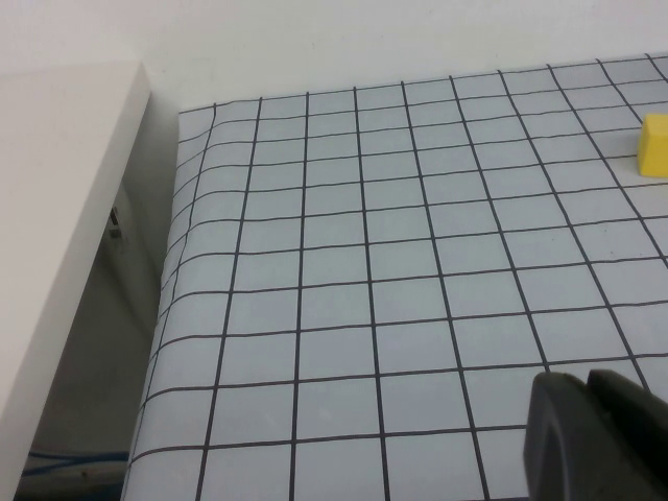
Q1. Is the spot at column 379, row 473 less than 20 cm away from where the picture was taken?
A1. no

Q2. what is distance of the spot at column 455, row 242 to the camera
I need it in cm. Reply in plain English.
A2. Its depth is about 51.7 cm.

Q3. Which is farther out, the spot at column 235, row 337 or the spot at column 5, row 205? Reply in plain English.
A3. Probably the spot at column 5, row 205.

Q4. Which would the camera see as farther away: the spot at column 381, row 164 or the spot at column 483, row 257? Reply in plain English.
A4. I'd go with the spot at column 381, row 164.

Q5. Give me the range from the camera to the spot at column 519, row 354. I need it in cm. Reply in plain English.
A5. I'd say 42.4 cm.

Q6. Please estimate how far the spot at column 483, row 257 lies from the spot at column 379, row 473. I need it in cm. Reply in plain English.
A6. Roughly 20.2 cm.

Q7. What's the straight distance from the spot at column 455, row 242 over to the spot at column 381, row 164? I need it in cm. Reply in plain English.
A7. Roughly 13.8 cm.

